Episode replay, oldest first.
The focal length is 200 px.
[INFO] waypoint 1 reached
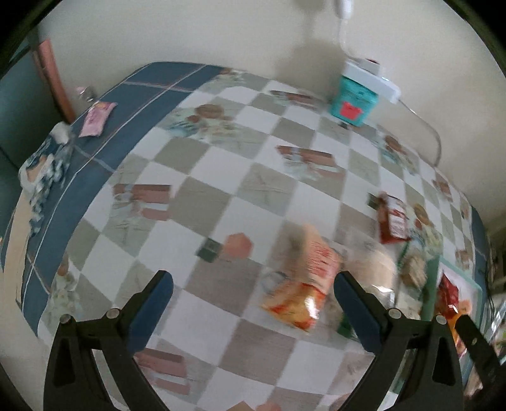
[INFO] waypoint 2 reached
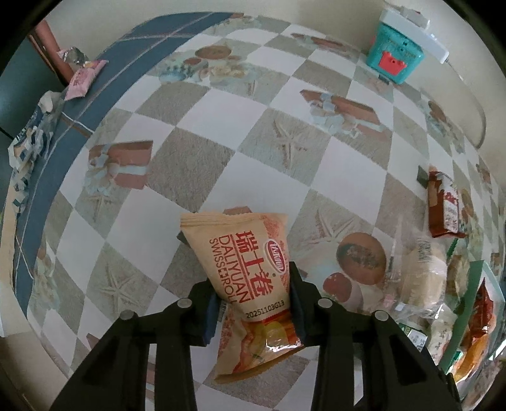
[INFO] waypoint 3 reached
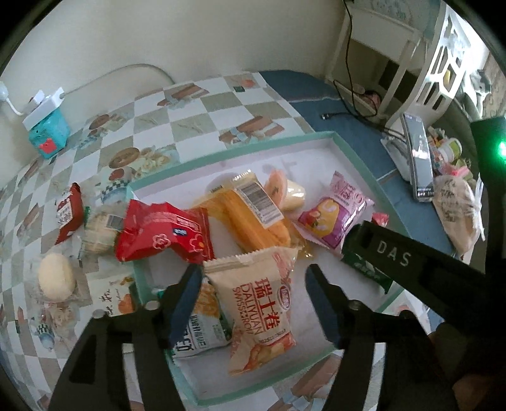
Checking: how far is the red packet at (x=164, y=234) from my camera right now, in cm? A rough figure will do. 13 cm
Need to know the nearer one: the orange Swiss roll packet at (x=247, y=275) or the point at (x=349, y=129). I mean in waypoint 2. the orange Swiss roll packet at (x=247, y=275)
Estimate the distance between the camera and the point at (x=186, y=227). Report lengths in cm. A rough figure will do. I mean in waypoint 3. 15 cm
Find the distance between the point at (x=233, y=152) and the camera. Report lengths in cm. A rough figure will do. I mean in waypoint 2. 15 cm
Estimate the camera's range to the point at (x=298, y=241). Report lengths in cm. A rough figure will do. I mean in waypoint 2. 14 cm
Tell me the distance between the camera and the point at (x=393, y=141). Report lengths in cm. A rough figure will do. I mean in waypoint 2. 16 cm
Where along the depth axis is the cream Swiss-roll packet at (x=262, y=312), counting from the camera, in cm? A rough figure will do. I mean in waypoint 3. 11 cm
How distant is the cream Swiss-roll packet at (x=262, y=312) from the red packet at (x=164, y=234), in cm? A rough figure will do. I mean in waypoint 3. 9 cm
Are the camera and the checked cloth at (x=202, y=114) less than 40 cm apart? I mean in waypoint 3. yes
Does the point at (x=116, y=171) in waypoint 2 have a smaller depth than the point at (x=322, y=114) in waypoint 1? yes
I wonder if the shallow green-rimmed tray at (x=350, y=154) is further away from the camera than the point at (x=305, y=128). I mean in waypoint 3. no
